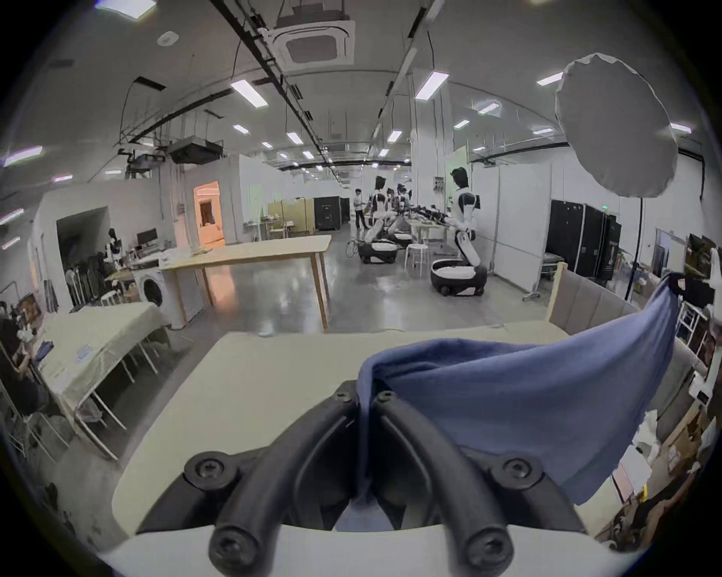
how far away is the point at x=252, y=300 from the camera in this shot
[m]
2.655 m
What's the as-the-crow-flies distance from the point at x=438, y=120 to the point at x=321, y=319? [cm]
592.3 cm
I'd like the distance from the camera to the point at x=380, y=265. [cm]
381.0 cm
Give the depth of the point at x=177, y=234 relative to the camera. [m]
5.108 m
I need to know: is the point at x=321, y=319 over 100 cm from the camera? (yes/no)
Yes
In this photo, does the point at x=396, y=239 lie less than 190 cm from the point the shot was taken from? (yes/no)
No
